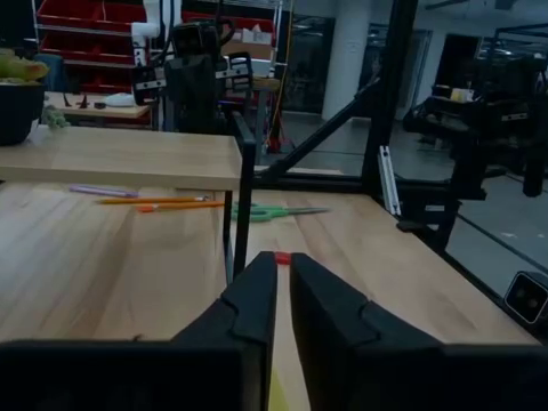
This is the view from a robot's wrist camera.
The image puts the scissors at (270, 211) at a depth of 25 inches.
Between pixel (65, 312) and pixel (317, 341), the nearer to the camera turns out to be pixel (317, 341).
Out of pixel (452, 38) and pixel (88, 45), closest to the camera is pixel (88, 45).
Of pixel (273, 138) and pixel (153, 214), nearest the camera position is pixel (153, 214).
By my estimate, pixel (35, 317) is 13 inches from the camera.
